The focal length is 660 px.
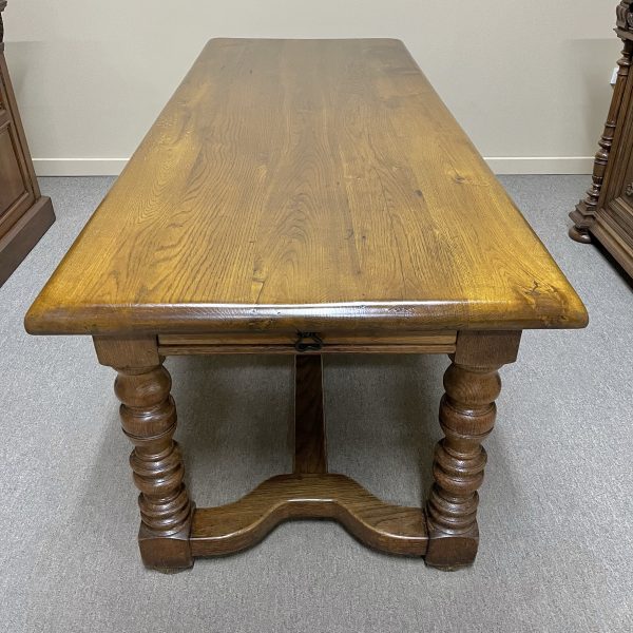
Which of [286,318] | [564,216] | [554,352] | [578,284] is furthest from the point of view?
[564,216]

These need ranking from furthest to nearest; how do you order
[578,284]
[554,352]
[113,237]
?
[578,284] → [554,352] → [113,237]

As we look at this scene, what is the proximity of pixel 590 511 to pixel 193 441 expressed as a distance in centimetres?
85

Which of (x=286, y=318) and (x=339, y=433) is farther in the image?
(x=339, y=433)

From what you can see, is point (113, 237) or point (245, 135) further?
point (245, 135)

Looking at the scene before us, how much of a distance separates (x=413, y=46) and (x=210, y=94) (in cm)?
135

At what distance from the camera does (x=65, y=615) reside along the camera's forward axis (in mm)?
1126

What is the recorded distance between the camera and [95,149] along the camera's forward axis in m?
2.84

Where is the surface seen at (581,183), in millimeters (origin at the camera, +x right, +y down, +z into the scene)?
(1133, -570, 2809)

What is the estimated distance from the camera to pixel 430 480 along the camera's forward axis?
1369 millimetres

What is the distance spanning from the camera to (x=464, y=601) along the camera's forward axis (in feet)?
3.77

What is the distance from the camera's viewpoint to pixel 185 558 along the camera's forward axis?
3.89ft

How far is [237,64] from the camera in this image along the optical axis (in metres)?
1.87

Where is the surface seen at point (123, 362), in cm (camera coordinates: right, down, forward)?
(-28, 7, 95)

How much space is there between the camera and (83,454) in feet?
4.78

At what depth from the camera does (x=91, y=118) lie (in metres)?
2.78

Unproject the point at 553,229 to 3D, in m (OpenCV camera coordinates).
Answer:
(0.88, -0.32, 2.43)

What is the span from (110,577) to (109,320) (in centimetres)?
59

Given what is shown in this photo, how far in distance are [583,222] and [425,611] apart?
1638 mm

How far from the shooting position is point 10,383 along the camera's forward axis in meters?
1.67

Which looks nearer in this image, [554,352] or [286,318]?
[286,318]

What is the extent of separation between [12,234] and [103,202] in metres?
1.22

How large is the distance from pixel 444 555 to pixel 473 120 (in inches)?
83.0
